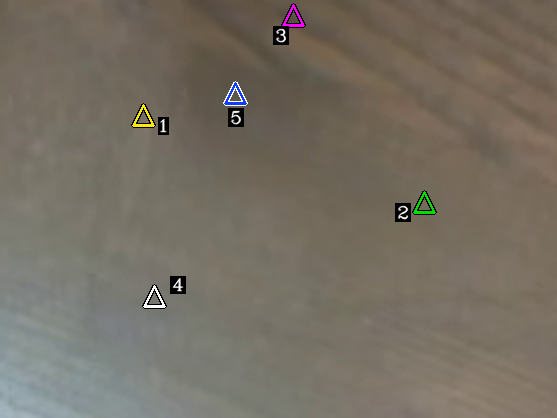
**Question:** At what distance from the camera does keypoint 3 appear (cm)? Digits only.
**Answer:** 37.9

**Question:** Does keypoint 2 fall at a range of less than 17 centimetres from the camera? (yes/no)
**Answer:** no

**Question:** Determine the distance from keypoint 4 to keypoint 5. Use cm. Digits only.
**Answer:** 8.9

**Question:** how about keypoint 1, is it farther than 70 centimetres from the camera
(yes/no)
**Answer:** no

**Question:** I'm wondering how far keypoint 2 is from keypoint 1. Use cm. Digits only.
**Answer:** 12.2

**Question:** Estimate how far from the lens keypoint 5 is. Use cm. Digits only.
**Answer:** 37.2

